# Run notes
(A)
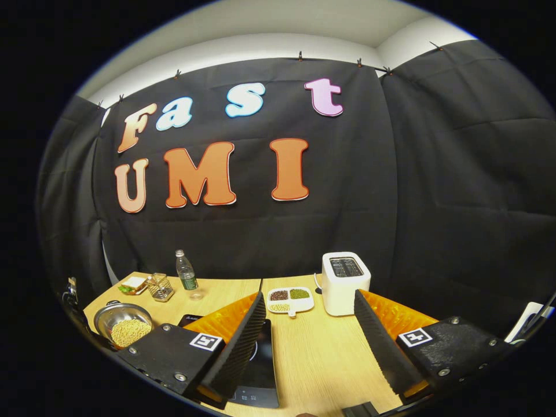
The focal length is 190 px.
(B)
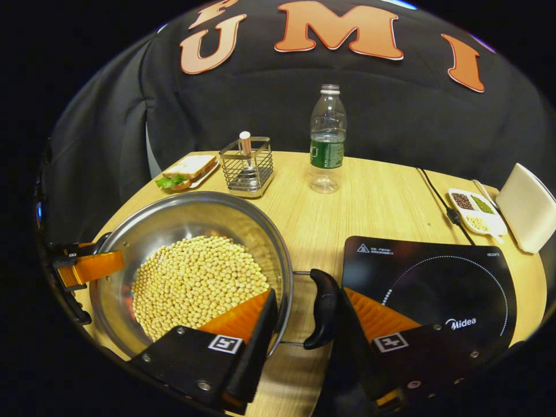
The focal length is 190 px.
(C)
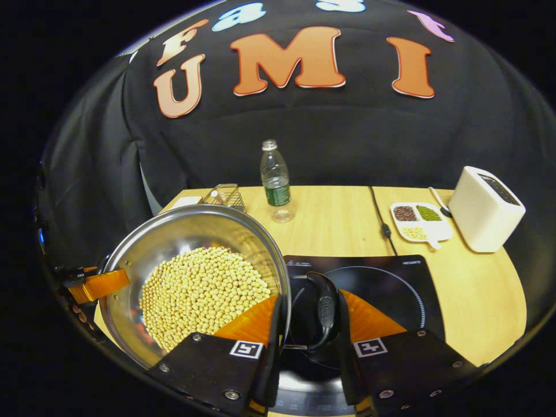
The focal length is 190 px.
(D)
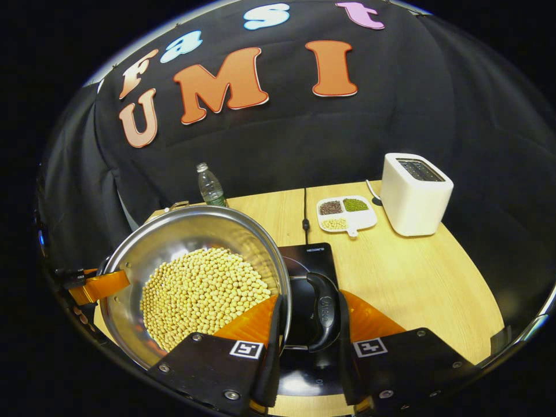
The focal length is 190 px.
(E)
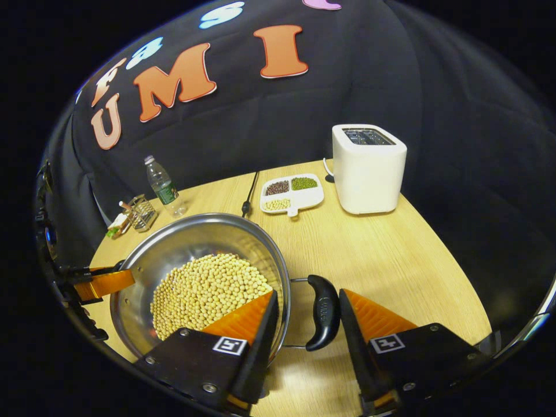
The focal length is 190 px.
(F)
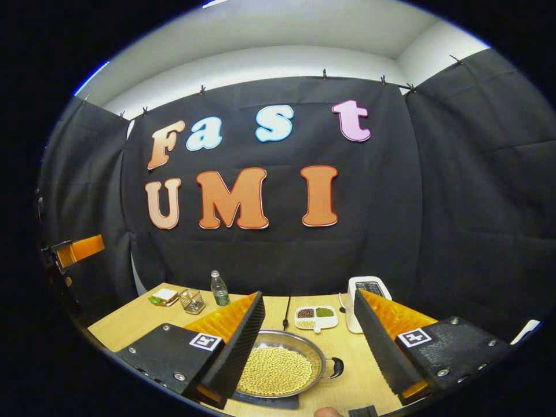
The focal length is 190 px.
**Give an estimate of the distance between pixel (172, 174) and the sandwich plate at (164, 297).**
about 0.67 m

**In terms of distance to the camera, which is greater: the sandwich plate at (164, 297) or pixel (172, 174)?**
pixel (172, 174)

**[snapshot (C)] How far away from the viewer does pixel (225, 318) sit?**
about 0.16 m

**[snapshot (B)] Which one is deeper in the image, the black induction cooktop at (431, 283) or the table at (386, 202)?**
the table

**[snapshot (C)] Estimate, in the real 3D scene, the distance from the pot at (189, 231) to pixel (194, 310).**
about 0.12 m

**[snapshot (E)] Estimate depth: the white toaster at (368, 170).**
about 0.26 m

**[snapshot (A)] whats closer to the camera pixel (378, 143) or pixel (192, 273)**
pixel (192, 273)

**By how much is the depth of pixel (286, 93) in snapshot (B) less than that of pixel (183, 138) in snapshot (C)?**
0.21 m

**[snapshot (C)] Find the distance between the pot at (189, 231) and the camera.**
about 0.25 m

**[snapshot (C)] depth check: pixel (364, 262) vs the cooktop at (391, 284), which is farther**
pixel (364, 262)

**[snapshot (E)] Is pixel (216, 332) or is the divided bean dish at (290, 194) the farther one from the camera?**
the divided bean dish at (290, 194)

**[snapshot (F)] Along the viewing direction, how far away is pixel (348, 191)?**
about 0.76 m

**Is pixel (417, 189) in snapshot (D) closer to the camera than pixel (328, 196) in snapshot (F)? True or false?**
true

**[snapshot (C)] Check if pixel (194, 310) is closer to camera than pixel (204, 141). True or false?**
true

